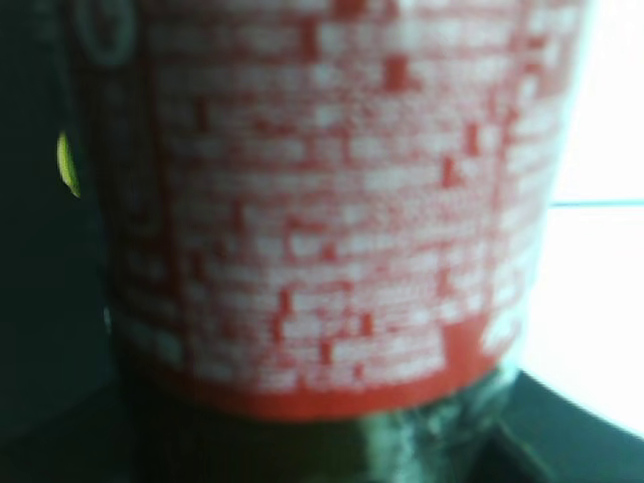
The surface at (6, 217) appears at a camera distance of 29.9 centimeters.
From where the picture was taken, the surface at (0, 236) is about 29.8 centimeters away.
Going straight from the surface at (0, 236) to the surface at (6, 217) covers 1.2 centimeters.
